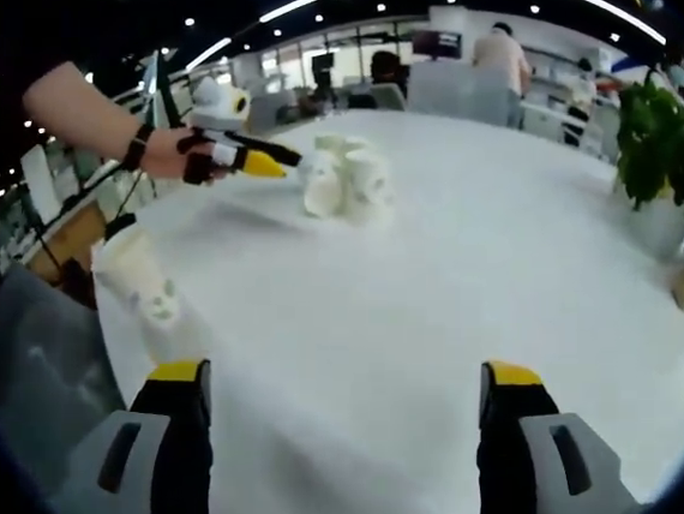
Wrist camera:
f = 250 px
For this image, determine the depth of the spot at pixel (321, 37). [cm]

400.1 cm

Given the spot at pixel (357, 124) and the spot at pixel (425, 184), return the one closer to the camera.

the spot at pixel (425, 184)

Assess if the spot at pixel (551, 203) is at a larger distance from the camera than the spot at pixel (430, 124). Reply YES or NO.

NO

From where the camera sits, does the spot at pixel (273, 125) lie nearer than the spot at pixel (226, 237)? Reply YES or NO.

NO

